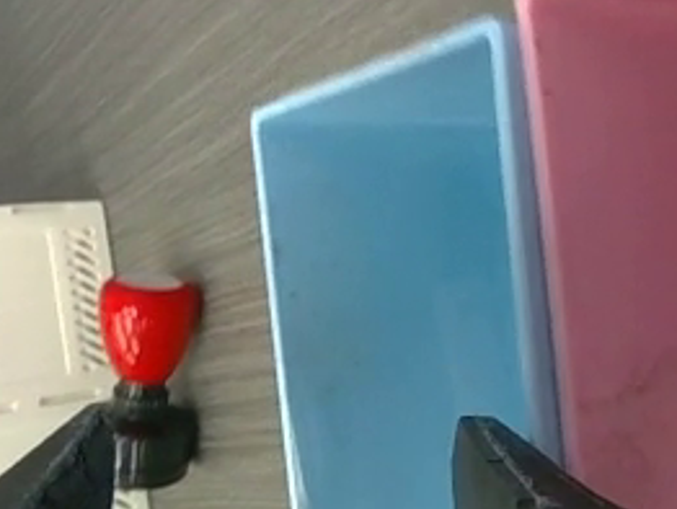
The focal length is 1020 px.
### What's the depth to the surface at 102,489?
136 millimeters

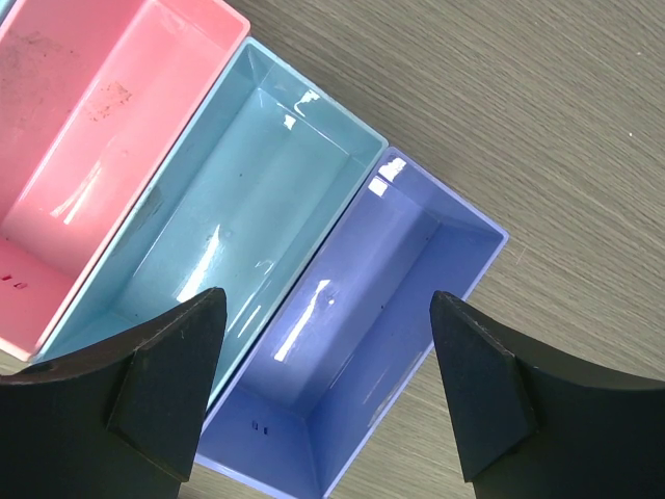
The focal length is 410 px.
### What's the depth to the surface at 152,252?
237 millimeters

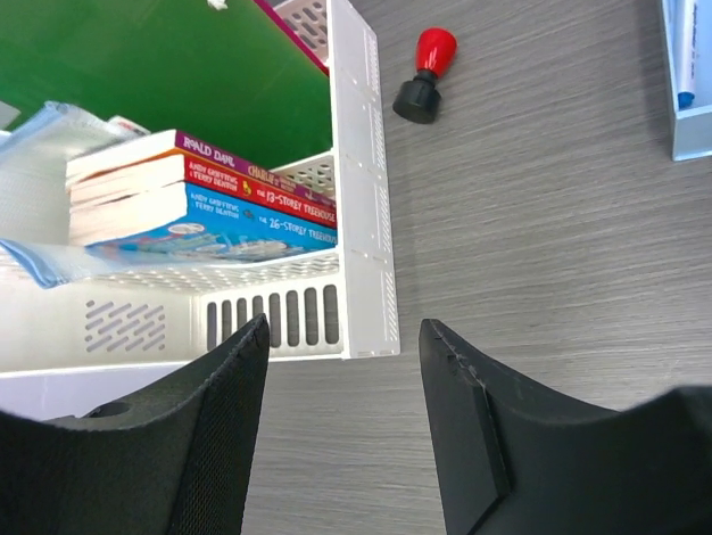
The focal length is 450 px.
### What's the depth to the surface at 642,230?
319 millimeters

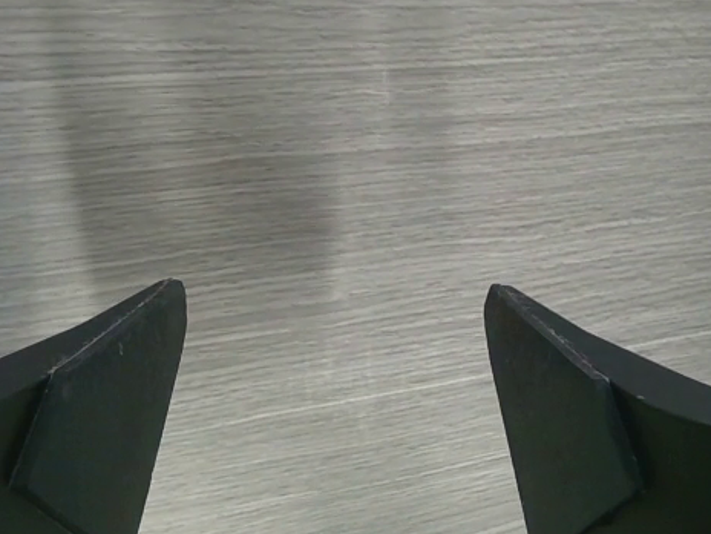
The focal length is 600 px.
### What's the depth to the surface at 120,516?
112 millimeters

